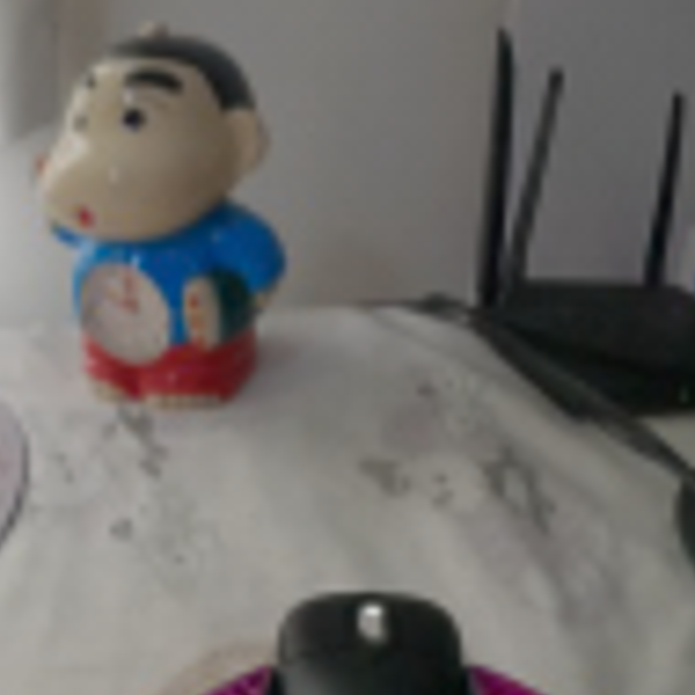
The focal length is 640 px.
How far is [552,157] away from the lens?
0.66 metres

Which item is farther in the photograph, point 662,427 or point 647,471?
point 662,427

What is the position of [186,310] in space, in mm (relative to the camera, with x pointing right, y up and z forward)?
(-90, 22, 351)

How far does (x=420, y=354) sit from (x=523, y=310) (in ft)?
0.28

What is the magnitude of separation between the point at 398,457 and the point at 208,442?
0.11 meters

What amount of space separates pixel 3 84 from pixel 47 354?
0.945 ft

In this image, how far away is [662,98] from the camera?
636 millimetres

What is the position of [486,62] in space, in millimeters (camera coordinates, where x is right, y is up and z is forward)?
(147, 317, 643)

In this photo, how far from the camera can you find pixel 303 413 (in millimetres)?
390

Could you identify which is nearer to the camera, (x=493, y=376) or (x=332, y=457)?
(x=332, y=457)

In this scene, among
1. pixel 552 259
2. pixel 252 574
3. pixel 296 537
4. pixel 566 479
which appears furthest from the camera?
pixel 552 259

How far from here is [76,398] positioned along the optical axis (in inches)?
15.45

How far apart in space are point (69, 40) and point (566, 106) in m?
0.54

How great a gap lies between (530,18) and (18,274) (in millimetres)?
642

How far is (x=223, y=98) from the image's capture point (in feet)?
1.07

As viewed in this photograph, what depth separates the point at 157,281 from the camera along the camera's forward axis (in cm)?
34.5

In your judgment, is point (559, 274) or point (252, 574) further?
point (559, 274)

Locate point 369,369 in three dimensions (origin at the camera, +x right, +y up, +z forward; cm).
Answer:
(1.5, -1.4, 43.7)

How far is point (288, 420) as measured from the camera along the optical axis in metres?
0.38

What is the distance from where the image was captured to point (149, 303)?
1.157 ft

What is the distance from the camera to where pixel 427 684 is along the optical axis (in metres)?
0.12

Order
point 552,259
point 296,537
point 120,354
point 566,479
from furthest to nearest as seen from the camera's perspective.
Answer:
point 552,259
point 120,354
point 566,479
point 296,537

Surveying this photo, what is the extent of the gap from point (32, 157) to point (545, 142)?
0.54 meters
